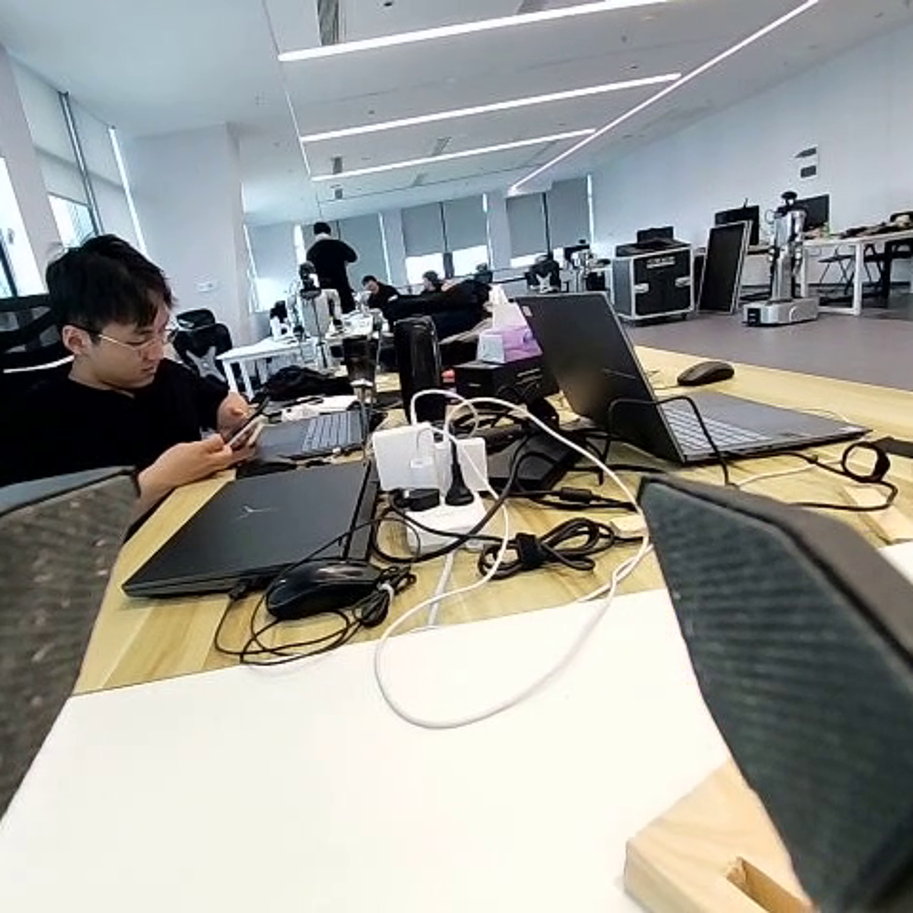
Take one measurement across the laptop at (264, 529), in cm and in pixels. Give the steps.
Actual span ~ 25.9 cm
Edge pixels: (163, 547), (373, 511)
Span in pixels = sqrt((373 - 163)**2 + (547 - 511)**2) = 213 px
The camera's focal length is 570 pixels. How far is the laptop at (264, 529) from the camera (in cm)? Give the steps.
Depth = focal length * actual span / span in pixels = 570 * 25.9 / 213 = 69.3 cm
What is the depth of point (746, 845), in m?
0.257
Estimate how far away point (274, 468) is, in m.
1.005
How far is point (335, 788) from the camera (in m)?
0.331
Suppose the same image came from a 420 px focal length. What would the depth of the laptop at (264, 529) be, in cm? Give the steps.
Depth = focal length * actual span / span in pixels = 420 * 25.9 / 213 = 51.1 cm
